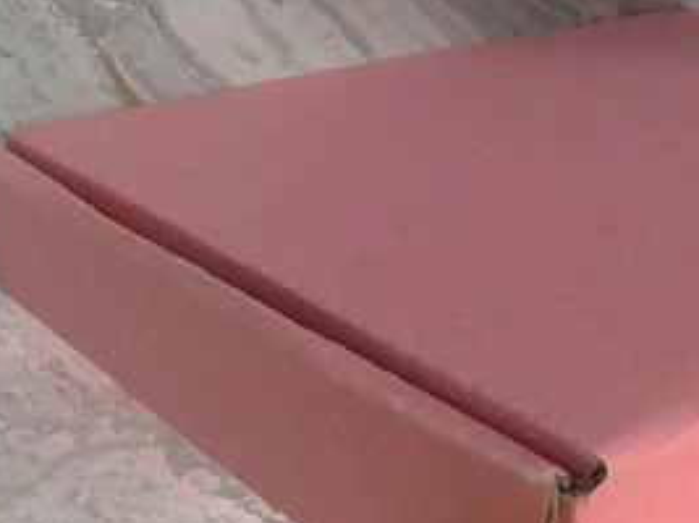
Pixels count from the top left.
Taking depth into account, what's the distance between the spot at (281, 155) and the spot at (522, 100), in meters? 0.054 meters
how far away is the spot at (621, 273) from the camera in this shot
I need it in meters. The depth is 0.122 meters.
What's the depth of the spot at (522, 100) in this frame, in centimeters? Depth: 19.4 centimeters.
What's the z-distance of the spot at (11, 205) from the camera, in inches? Its depth is about 6.5 inches.
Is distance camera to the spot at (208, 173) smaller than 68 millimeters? No.
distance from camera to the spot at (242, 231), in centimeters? It's about 13.7 centimeters away.
